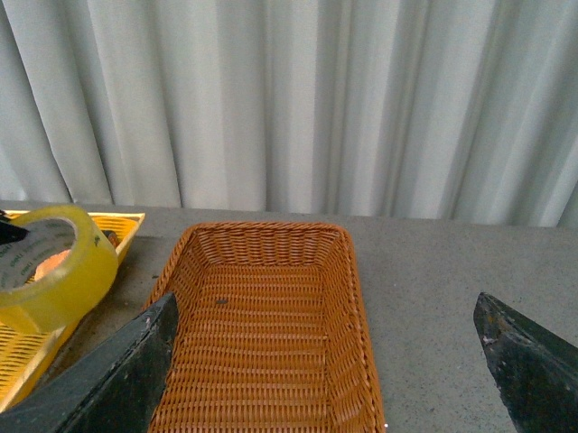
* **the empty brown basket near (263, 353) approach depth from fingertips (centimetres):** 19.6
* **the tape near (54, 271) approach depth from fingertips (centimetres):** 17.1
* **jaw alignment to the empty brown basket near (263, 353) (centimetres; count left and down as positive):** 3.8, 25.8
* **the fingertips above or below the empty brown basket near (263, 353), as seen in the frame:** above
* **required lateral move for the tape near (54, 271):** left
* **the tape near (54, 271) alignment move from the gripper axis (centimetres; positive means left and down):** 21.4, 12.5
